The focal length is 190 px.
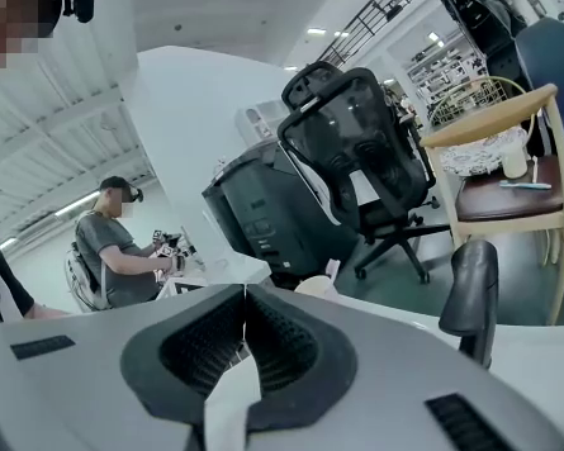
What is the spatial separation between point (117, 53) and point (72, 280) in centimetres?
176.5

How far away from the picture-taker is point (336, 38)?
163.23 inches

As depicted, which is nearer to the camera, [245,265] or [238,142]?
[245,265]

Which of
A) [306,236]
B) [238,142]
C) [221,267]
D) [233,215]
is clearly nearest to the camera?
[221,267]

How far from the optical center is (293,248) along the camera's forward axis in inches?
50.05

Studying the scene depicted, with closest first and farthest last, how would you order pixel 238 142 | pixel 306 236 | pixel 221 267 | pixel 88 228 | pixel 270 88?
pixel 88 228, pixel 221 267, pixel 306 236, pixel 238 142, pixel 270 88

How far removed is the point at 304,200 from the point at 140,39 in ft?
18.456

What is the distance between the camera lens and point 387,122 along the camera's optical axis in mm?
684

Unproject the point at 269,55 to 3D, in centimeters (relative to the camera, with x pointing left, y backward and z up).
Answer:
(18.8, -504.3, 579.6)

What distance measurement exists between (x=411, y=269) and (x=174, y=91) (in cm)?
316.5

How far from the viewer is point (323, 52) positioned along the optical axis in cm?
463.7

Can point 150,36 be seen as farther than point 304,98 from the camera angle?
Yes

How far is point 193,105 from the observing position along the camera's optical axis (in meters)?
2.107

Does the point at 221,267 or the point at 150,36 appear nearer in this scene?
the point at 221,267

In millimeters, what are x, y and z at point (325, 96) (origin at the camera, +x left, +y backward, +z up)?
(-194, -673, 507)

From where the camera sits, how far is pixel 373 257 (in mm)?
1156

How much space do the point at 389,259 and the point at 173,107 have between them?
2.847 m

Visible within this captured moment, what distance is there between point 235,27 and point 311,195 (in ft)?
20.554

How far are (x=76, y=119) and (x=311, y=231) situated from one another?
2.574 metres

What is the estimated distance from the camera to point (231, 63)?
249.5cm

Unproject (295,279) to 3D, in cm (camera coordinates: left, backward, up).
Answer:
(-10.2, -136.9, -37.8)

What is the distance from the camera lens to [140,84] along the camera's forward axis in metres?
1.129

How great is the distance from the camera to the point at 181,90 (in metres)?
2.028
